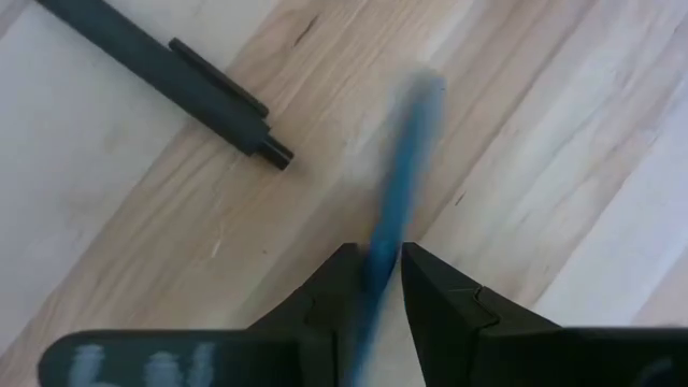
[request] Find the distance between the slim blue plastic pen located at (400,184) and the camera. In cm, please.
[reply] approximately 11.1 cm
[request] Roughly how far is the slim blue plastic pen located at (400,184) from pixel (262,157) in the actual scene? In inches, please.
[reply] approximately 1.7 in
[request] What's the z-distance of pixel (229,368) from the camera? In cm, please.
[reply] approximately 3.5 cm
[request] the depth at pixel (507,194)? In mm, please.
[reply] approximately 120 mm
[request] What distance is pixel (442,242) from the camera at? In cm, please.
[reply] approximately 11.6 cm
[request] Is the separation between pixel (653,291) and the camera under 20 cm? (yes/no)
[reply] yes
